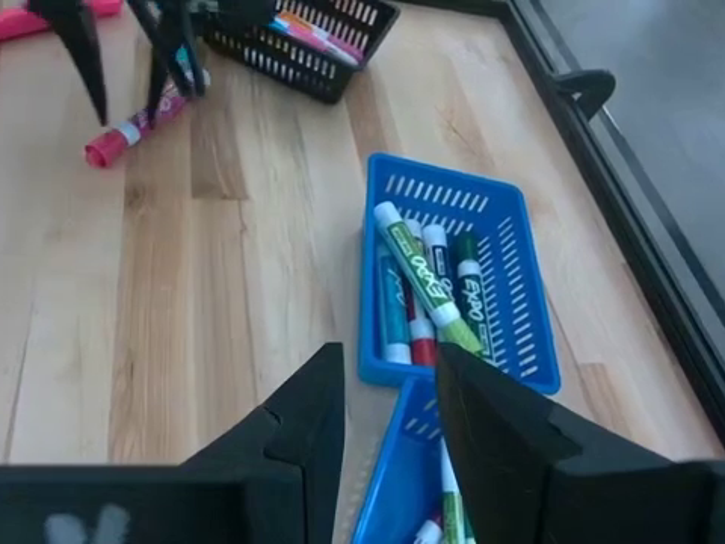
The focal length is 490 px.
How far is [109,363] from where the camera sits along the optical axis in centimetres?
26.4

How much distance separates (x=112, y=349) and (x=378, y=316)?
0.513ft

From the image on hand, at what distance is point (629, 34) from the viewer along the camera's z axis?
9.232 ft

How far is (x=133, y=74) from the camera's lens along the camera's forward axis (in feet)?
1.249

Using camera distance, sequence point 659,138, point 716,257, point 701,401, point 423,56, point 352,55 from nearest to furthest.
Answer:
1. point 701,401
2. point 352,55
3. point 423,56
4. point 716,257
5. point 659,138

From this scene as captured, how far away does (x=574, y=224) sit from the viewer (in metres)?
0.438

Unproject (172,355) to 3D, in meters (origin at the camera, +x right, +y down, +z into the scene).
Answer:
(-0.109, 0.048, 0.277)

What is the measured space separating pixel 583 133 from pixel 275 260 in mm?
341

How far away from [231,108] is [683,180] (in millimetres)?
2410

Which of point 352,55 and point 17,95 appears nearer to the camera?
point 17,95

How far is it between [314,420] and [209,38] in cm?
42.5

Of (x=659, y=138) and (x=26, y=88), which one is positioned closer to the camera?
(x=26, y=88)

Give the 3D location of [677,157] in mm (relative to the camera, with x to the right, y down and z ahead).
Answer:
(1451, -526, 2311)

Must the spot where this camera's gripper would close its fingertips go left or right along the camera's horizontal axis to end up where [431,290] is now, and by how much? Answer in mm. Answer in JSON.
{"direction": "right", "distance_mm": 36}

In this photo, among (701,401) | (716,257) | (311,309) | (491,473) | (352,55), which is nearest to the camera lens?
(491,473)

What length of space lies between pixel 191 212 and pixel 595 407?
1.013 ft

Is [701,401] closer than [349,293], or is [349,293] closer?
[349,293]

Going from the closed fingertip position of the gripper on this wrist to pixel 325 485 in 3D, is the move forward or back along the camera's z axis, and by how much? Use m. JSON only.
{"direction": "back", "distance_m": 0.036}

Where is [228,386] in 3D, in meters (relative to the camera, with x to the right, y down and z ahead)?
(-0.076, 0.065, 0.277)

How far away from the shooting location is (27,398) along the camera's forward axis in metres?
0.243

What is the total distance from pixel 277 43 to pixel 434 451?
0.321 metres

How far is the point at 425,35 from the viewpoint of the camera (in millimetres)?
531

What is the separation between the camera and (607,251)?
1.416 ft

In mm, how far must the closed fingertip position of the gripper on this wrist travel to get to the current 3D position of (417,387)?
151

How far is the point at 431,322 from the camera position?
0.316 meters

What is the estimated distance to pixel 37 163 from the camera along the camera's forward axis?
1.032 feet

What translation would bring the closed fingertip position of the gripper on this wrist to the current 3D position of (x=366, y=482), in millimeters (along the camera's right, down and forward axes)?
(-4, 98, 162)
